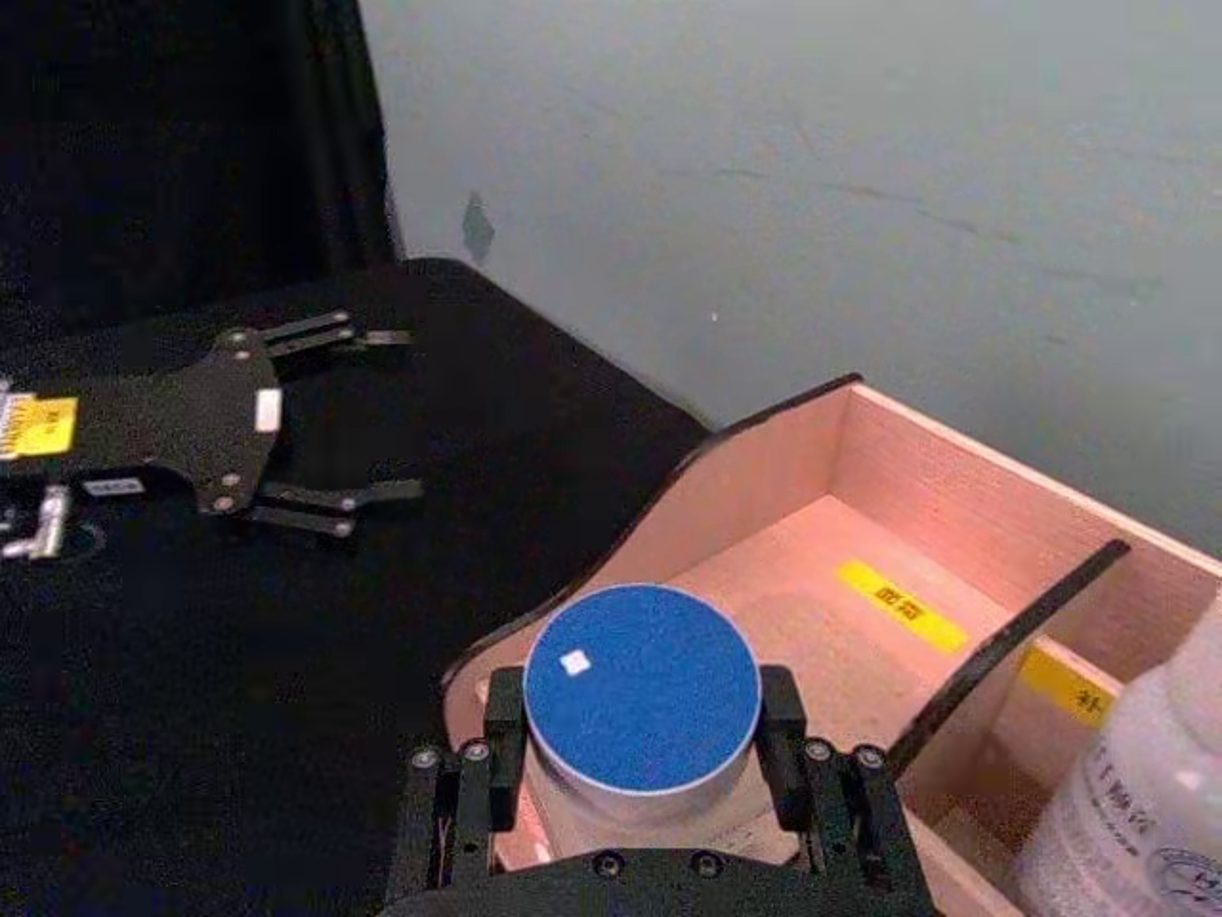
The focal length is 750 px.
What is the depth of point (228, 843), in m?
0.29
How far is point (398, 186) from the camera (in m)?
0.88
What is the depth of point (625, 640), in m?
0.15
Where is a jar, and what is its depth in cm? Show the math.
Location: (638, 688)
Edges: (637, 585), (649, 831)
Span in pixels = √((649 − 637)² + (831 − 585)²) = 246 px
Real span ≈ 4.7 cm
Distance = focal length × real span ÷ span in pixels = 750 × 4.7 ÷ 246 = 14.3 cm
